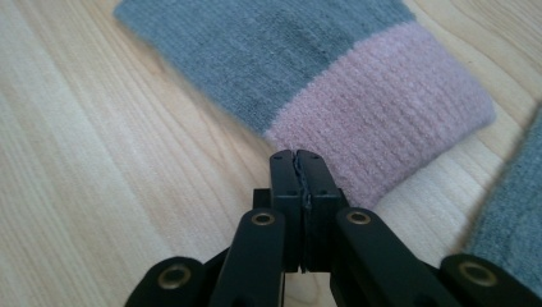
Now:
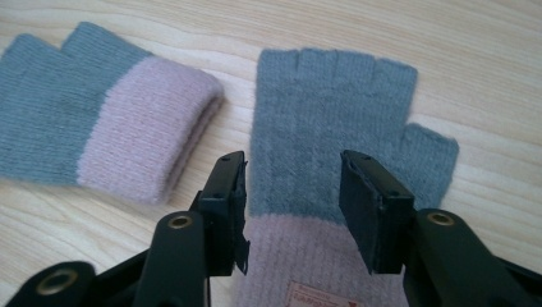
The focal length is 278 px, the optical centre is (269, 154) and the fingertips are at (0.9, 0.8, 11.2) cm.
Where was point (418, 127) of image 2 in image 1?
out of view
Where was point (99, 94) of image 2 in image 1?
[343, 39]
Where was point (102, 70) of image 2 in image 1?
[350, 8]
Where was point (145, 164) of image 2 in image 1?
[367, 167]
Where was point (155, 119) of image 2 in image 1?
[404, 117]
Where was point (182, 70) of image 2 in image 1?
[458, 68]
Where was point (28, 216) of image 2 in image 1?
[181, 132]
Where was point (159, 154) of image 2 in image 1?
[390, 165]
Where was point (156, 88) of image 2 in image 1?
[424, 76]
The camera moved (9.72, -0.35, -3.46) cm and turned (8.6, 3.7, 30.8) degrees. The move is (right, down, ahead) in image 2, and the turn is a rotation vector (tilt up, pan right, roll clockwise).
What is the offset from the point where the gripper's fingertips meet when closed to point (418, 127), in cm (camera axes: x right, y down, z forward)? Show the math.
In image 1: out of view, so can't triangulate
Depth by eye ~ 15.5 cm
Right of the camera = (x - centre x) * depth / focal length = (418 - 269) * 15.5 / 278 = 8.3 cm
Down from the camera = (y - centre y) * depth / focal length = (127 - 154) * 15.5 / 278 = -1.5 cm
From the fingertips = (right, down, depth) - fingertips = (8.3, -1.5, 15.5) - (0.9, 0.8, 11.2) = (7.4, -2.3, 4.3) cm
Between the fingers? no
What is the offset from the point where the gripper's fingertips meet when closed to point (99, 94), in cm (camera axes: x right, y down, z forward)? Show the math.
In image 1: (343, 39)
Lens distortion: small
Corrected for the turn = (343, 39) rotated by (-8.6, -3.7, -30.8) degrees = (267, 69)
Parallax in x = 267 - 99 = 168 px
Pixels from centre = 267 - 269 = -2 px
Depth = (focal length * move right - pixels from centre * move ahead) / parallax = (278 * 9.72 - (-2) * (-3.46)) / 168 = (2702.16 - 6.92) / 168 = 2695.24 / 168 = 16.0 cm
Right of the camera = (x - centre x) * depth / focal length = (99 - 269) * 16.0 / 278 = -9.8 cm
Down from the camera = (y - centre y) * depth / focal length = (94 - 154) * 16.0 / 278 = -3.5 cm
From the fingertips = (right, down, depth) - fingertips = (-9.8, -3.5, 16.0) - (0.9, 0.8, 11.2) = (-10.7, -4.3, 4.8) cm
Between the fingers? no
